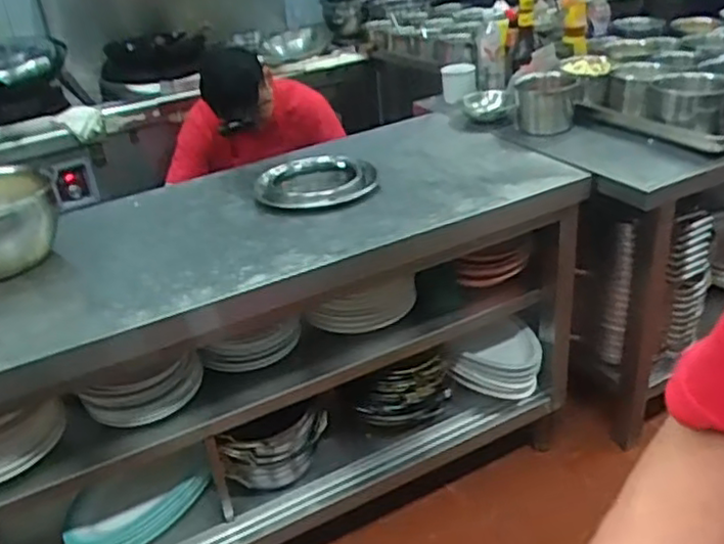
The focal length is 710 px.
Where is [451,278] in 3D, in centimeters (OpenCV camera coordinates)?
(20.1, 1.5, 158.5)

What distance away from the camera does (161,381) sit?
1.334 m

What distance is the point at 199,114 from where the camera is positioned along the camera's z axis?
2191 millimetres

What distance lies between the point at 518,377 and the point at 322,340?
50.0cm

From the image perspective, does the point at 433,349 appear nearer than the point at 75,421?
No

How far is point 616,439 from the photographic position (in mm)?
1844

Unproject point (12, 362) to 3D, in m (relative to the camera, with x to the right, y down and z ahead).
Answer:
(-0.559, 0.145, 1.130)

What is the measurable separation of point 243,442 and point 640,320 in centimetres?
102.6

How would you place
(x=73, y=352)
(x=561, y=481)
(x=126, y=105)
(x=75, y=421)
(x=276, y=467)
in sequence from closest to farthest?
(x=73, y=352) → (x=75, y=421) → (x=276, y=467) → (x=561, y=481) → (x=126, y=105)

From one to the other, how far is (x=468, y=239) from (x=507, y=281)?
0.240 metres

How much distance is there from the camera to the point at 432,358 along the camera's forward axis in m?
1.604

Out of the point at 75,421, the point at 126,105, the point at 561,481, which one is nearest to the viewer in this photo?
the point at 75,421

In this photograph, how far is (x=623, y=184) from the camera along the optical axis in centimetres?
144.0

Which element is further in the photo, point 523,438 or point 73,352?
point 523,438

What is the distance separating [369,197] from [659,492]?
120.2 centimetres

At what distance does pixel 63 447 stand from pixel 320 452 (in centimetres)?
54.4

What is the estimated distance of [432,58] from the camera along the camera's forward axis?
250.3 cm

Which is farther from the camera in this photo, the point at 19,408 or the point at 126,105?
the point at 126,105

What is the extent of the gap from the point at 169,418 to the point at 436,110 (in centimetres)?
112.7

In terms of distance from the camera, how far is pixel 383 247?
1.344 metres

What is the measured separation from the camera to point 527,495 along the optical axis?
1678mm

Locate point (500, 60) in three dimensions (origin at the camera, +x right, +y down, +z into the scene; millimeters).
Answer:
(416, -634, 2120)

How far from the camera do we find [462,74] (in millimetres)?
2062
